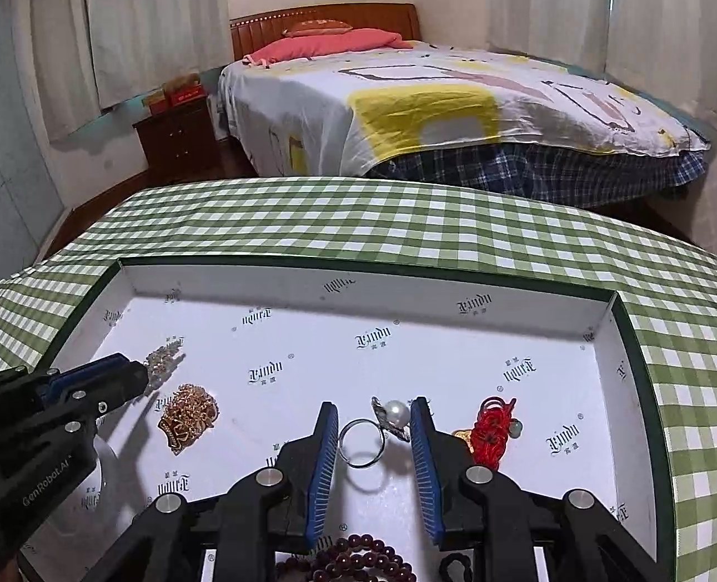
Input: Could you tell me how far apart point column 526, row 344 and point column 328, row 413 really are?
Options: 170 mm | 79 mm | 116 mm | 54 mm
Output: 116 mm
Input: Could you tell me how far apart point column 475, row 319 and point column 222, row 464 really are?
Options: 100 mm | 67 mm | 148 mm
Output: 148 mm
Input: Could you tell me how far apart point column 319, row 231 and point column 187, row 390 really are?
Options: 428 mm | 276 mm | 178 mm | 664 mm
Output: 178 mm
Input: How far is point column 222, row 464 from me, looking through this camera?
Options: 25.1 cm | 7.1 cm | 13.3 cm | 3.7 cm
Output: 13.3 cm
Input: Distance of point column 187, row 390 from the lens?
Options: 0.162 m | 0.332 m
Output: 0.162 m
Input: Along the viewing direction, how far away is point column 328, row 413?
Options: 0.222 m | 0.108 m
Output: 0.108 m
